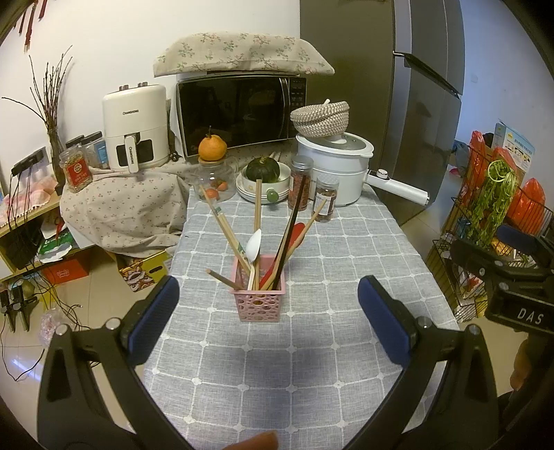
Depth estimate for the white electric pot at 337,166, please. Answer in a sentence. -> Seen from the camera, the white electric pot at 337,166 lies at a depth of 51.8 centimetres.
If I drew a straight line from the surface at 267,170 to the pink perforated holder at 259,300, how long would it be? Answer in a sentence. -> The surface at 267,170 and the pink perforated holder at 259,300 sit about 39.2 centimetres from each other.
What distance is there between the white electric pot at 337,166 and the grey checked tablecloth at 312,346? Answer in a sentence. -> Between the white electric pot at 337,166 and the grey checked tablecloth at 312,346, the distance is 42.2 centimetres.
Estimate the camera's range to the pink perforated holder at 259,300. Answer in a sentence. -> The distance between the lens and the pink perforated holder at 259,300 is 29.0 centimetres.
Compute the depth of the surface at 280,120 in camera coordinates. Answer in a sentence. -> The camera is separated from the surface at 280,120 by 68.8 centimetres.
